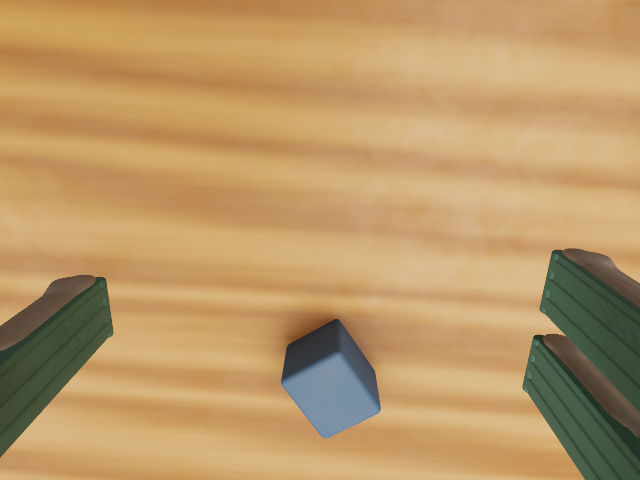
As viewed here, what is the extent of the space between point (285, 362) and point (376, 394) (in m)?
0.070

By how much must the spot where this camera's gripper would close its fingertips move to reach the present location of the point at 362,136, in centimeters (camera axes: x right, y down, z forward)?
(2.8, -9.1, 17.6)

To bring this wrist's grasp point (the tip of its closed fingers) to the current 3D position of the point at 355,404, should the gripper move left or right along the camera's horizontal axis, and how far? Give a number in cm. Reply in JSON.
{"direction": "right", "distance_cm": 2.4}

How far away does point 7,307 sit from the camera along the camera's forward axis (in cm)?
35.5

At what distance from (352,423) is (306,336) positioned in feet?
0.233

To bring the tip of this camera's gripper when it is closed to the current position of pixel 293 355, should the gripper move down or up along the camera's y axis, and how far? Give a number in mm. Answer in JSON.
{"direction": "down", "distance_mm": 65}

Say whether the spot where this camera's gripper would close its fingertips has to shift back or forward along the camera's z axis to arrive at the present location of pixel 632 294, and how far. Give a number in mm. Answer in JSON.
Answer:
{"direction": "back", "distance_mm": 35}

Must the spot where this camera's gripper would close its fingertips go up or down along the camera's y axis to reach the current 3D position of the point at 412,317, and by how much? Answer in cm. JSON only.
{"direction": "down", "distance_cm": 3.9}

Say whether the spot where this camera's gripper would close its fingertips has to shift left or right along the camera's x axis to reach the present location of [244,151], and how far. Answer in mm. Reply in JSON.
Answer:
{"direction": "left", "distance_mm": 52}

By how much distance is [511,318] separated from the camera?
34.9cm

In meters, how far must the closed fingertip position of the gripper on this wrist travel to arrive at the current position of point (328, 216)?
0.199

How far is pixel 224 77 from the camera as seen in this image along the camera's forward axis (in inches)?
11.59

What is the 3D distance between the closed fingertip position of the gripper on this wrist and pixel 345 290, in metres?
0.216

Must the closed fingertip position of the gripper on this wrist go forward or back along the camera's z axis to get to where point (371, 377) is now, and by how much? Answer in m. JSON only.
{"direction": "forward", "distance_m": 0.213}

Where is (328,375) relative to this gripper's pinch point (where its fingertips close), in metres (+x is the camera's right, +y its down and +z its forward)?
(0.005, 0.072, 0.181)

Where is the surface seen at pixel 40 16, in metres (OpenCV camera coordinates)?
(-0.176, -0.141, 0.285)

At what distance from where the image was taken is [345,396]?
1.036 feet

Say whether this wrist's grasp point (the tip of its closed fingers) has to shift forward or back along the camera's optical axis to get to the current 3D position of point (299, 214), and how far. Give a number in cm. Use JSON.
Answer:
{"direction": "forward", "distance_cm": 19.6}

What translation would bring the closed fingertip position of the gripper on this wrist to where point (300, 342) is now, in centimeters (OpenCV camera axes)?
(-1.6, 5.8, 21.9)

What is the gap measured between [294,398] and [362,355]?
0.066 m
